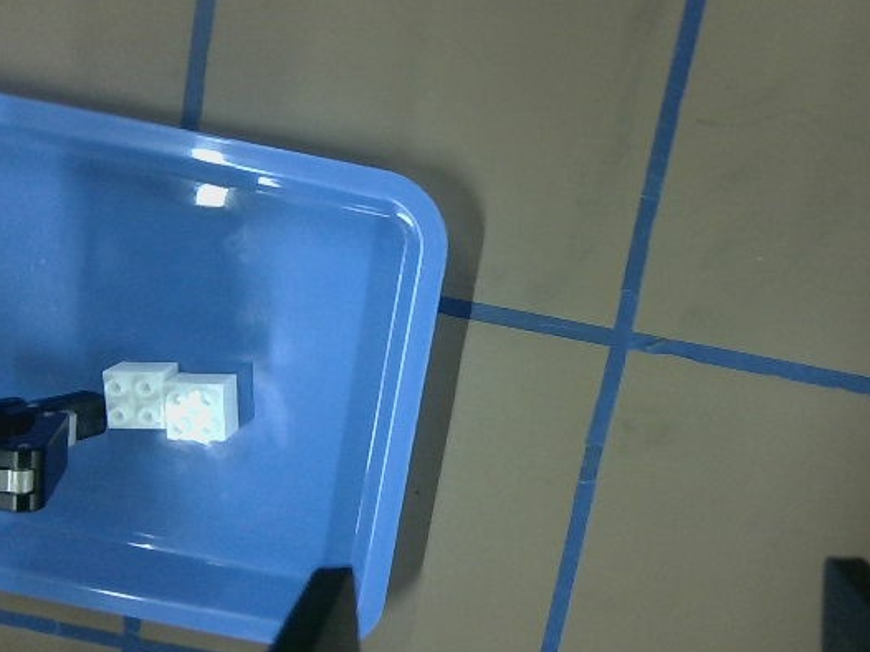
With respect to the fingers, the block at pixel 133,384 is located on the left.
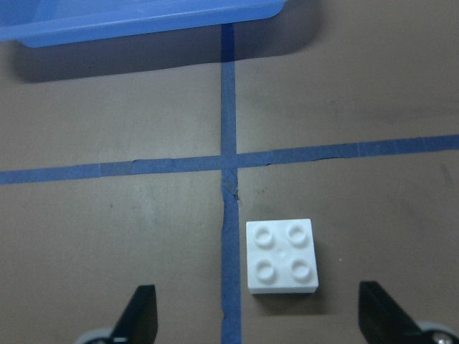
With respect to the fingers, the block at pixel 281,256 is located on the right.
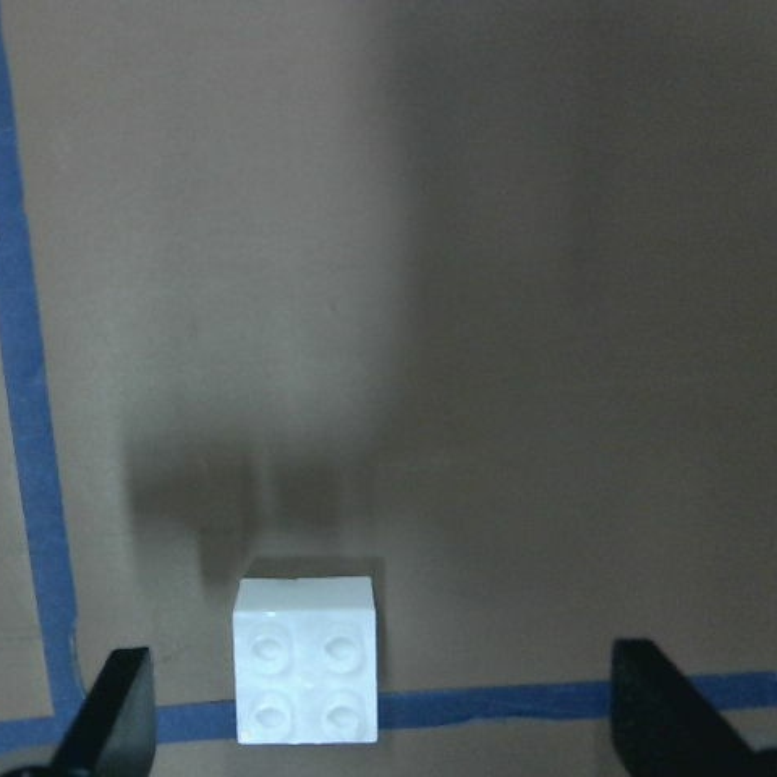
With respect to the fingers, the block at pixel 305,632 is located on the left.
